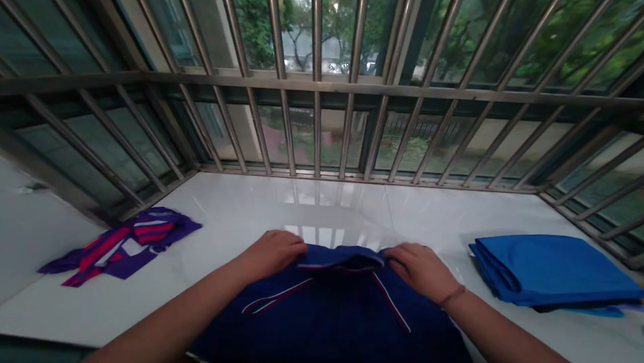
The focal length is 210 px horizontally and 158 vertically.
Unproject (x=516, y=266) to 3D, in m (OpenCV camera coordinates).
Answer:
(0.420, 0.243, 0.409)

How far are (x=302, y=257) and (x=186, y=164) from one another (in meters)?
0.73

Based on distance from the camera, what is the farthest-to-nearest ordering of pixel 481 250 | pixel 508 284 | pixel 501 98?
pixel 501 98, pixel 481 250, pixel 508 284

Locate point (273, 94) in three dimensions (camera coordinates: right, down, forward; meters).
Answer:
(-0.154, -0.370, 0.735)

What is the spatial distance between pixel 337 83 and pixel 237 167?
0.58 meters

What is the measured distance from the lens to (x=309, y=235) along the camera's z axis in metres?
1.25

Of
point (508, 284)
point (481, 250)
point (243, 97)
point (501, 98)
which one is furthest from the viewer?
point (243, 97)

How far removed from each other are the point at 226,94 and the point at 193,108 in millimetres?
123

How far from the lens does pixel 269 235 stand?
0.45m

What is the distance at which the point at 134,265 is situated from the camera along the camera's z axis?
510 millimetres

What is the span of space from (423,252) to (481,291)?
0.26m

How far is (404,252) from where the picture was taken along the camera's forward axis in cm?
38.3

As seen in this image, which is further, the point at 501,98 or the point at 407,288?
the point at 501,98

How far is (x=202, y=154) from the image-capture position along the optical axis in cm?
95.4

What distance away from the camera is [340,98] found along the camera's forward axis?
72.2 centimetres

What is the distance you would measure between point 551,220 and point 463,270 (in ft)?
1.64

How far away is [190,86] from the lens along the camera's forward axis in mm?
709

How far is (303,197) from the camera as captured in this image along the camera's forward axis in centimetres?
101.3

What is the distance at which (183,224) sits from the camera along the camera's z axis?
625 mm

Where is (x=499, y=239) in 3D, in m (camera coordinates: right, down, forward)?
(0.437, 0.189, 0.478)

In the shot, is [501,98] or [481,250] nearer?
[481,250]

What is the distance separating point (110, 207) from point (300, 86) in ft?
2.36
